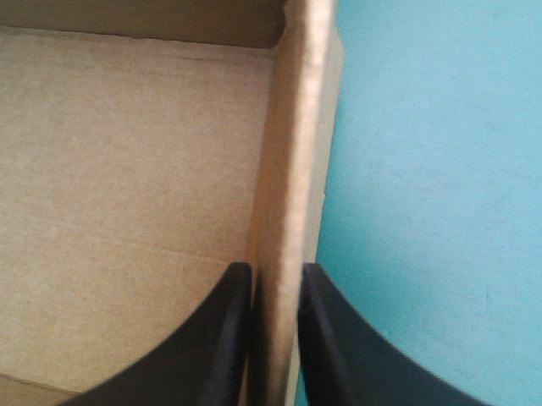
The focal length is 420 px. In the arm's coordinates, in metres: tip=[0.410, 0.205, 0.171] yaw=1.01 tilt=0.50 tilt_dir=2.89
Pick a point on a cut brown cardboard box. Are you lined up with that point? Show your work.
Cut brown cardboard box: pixel (163, 161)
Going straight down, the gripper lands at: (274, 293)
Error right in the image ~ -0.065 m
Error up in the image ~ 0.051 m
Image right, in the arm's axes = (cos(yaw), sin(yaw)) = (cos(1.01), sin(1.01)) = (0.532, 0.847)
Image up, in the arm's axes = (-sin(yaw), cos(yaw)) = (-0.847, 0.532)
Move = error right * image right + error up * image up = -0.065 * (0.532, 0.847) + 0.051 * (-0.847, 0.532) = (-0.078, -0.028) m
New position = tip + move = (0.410, 0.205) + (-0.078, -0.028) = (0.332, 0.177) m
Length of the move = sqrt((-0.078)**2 + (-0.028)**2) = 0.083 m
Lined up (within 0.02 m)? 0.083 >= 0.02, so no
